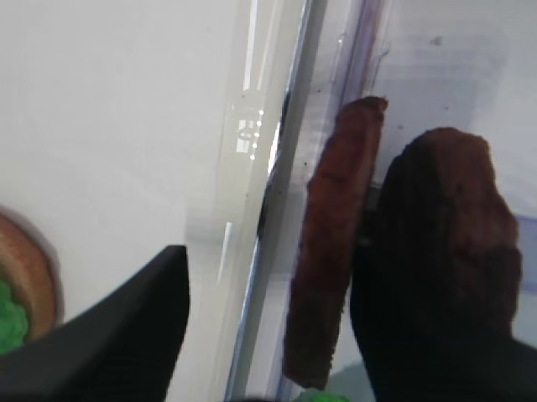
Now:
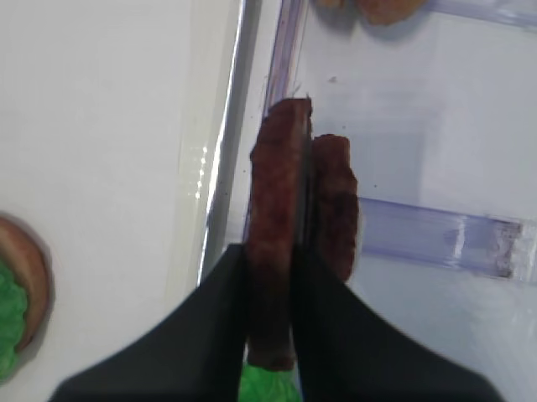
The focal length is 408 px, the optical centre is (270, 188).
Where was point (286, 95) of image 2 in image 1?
[370, 62]
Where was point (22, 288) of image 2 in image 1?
[20, 306]
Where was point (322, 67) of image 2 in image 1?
[423, 22]
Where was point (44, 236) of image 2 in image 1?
[50, 237]
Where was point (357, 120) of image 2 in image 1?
[467, 99]
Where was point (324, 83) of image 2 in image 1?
[424, 45]
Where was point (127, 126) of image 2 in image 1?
[154, 99]
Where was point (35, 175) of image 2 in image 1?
[37, 160]
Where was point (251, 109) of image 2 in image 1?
[319, 80]
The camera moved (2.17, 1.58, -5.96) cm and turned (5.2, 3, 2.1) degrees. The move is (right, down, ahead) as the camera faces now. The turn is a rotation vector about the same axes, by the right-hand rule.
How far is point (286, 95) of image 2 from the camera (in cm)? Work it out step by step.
Match in image 1: (370, 62)
Lens distortion: small
Corrected for the turn = (370, 62) rotated by (-5.2, -3, -2.1) degrees = (342, 100)
Parallax in x = 342 - 286 = 56 px
Pixels from centre = 342 - 270 = 72 px
Depth = (focal length × move right - pixels from centre × move ahead) / parallax = (408 × 2.17 - 72 × (-5.96)) / 56 = (885.36 - (-429.12)) / 56 = 1314.48 / 56 = 23.5 cm
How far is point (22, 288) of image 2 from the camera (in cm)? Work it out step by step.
Match in image 1: (20, 306)
Lens distortion: small
Corrected for the turn = (20, 306) rotated by (-5.2, -3, -2.1) degrees = (-14, 363)
Parallax in y = 363 - 288 = 75 px
Pixels from centre = 363 - 188 = 175 px
Depth = (focal length × move down - pixels from centre × move ahead) / parallax = (408 × 1.58 - 175 × (-5.96)) / 75 = (644.64 - (-1043)) / 75 = 1687.64 / 75 = 22.5 cm
